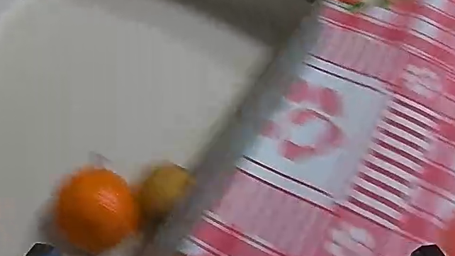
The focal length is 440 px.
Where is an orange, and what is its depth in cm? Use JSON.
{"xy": [98, 211], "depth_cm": 16.2}
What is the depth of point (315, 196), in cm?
19.0
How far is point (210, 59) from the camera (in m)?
0.230
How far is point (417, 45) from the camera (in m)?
0.222
